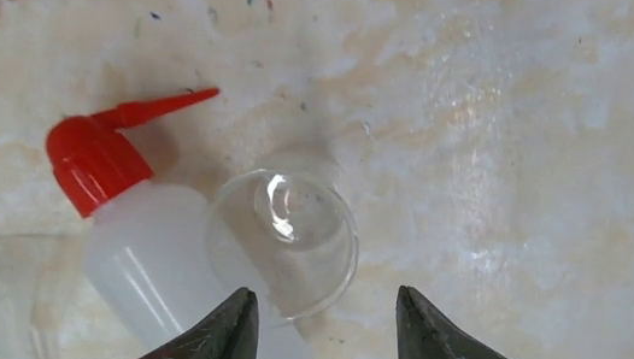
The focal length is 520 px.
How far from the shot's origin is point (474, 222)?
0.813 ft

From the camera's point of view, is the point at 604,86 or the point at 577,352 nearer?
the point at 604,86

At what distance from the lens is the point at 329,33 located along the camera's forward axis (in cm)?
23.7

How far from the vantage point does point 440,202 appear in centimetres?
24.7

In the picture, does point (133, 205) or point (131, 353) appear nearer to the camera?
point (133, 205)

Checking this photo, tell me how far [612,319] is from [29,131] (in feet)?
0.99

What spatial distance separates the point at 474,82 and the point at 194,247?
14.2 centimetres

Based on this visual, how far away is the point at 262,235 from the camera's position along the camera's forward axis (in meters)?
0.26

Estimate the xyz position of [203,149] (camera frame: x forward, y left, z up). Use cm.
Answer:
(25.0, 5.3, 1.3)

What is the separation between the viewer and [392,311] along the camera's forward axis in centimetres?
25.8

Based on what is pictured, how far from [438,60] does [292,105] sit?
0.225 feet

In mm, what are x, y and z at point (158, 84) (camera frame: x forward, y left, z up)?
(246, 72, 43)

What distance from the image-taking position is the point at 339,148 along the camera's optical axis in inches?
9.69

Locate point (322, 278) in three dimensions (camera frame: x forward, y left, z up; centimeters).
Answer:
(25.8, -0.3, -5.0)

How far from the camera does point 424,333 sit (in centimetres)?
10.4

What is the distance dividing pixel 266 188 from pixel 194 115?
0.05 metres

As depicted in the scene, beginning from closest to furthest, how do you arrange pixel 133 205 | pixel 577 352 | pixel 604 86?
pixel 133 205 → pixel 604 86 → pixel 577 352

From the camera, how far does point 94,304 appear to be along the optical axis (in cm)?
26.8

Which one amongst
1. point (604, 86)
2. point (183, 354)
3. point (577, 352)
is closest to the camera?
point (183, 354)

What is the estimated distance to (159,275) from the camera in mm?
205

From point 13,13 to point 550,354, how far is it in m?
0.30

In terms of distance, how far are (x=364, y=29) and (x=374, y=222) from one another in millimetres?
88

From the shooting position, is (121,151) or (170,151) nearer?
(121,151)
